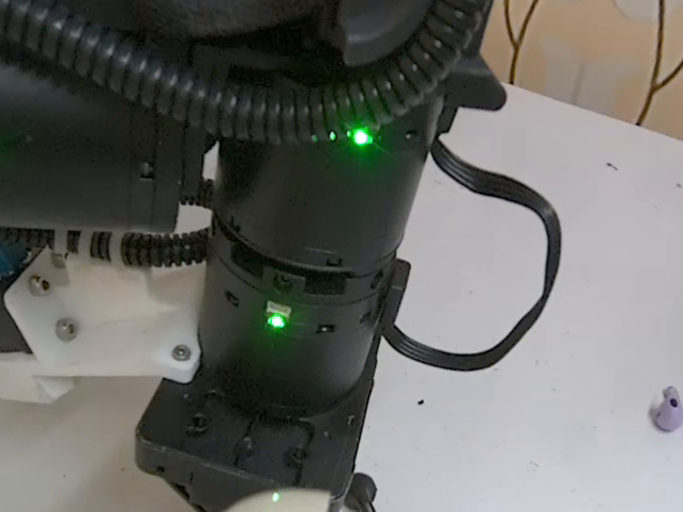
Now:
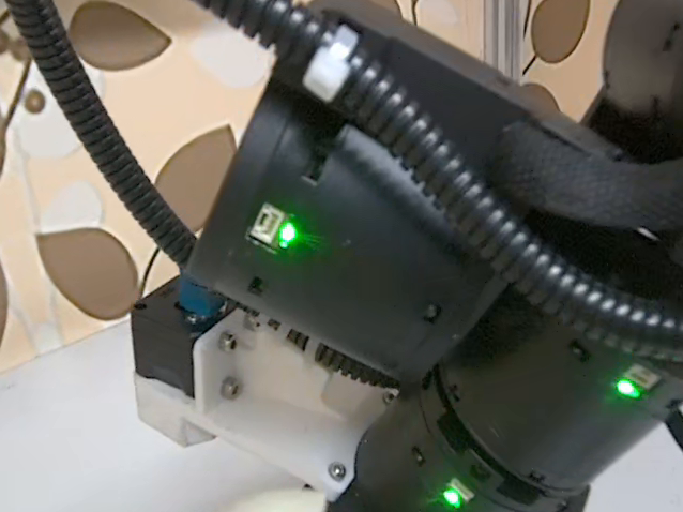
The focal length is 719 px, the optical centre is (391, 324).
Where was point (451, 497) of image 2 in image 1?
moved
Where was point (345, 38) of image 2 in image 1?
moved
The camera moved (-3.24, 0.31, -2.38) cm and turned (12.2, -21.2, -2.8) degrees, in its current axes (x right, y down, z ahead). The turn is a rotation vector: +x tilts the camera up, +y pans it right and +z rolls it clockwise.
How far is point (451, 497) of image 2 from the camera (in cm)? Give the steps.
Match in image 1: it moved, so can't triangulate
Depth by eye ≈ 19.5 cm
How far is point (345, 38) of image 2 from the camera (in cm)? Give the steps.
Match in image 1: it moved, so can't triangulate
Depth by eye ≈ 12.9 cm
